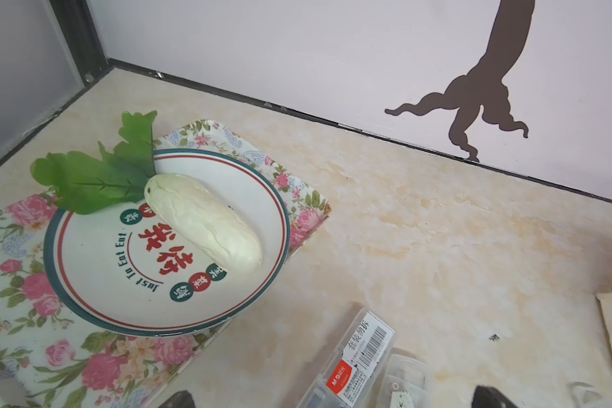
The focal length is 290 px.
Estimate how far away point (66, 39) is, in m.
0.40
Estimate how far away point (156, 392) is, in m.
0.21
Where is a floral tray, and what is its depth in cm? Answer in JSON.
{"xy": [69, 377], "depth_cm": 20.9}
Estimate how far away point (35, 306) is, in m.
0.23
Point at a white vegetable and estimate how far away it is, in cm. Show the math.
Position in the image: (180, 198)
Endpoints: (152, 176), (258, 266)
Apparent span = √((258 − 152)² + (266 − 176)²) = 139 px
Real span ≈ 12.4 cm
Distance = focal length × real span / apparent span = 290 × 12.4 / 139 = 25.9 cm
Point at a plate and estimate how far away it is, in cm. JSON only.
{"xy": [130, 275], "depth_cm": 25.1}
